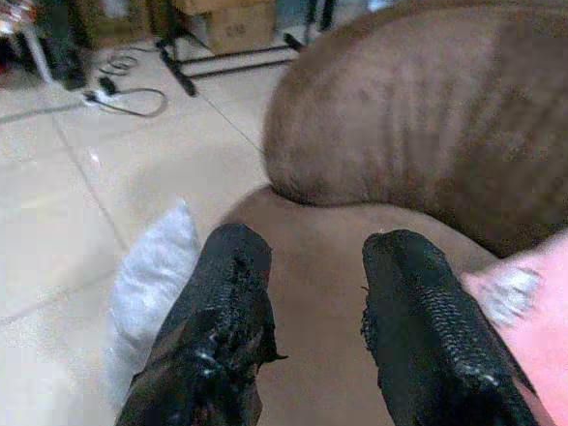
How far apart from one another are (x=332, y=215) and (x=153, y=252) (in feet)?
0.984

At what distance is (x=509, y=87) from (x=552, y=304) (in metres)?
0.320

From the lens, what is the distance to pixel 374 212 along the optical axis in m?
0.704

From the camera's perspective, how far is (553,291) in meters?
0.443

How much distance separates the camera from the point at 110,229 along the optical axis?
1091 mm

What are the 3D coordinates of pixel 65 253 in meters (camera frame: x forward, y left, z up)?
(1.029, 0.566, -0.104)

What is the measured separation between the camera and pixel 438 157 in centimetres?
65.2

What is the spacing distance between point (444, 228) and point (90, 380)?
774mm

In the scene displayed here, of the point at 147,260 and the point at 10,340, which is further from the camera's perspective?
the point at 10,340

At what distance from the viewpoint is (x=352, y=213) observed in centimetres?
69.7

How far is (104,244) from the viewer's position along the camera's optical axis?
1058 mm

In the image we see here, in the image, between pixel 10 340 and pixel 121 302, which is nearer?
pixel 121 302

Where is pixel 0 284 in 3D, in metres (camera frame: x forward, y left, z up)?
(0.958, 0.681, -0.171)

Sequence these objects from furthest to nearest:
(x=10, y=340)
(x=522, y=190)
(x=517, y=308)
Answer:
(x=10, y=340) > (x=522, y=190) > (x=517, y=308)

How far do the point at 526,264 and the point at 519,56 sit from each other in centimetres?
30.4

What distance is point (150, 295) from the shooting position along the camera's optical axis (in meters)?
0.562

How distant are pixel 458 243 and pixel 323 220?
235 millimetres

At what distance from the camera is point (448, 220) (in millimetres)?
709

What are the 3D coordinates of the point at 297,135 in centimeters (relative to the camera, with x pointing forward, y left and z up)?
(61.7, -2.2, 12.1)

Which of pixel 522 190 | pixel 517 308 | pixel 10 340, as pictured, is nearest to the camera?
pixel 517 308

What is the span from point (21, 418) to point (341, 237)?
71.3 centimetres

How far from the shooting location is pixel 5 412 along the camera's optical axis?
2.575ft

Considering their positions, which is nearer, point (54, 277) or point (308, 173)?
point (308, 173)
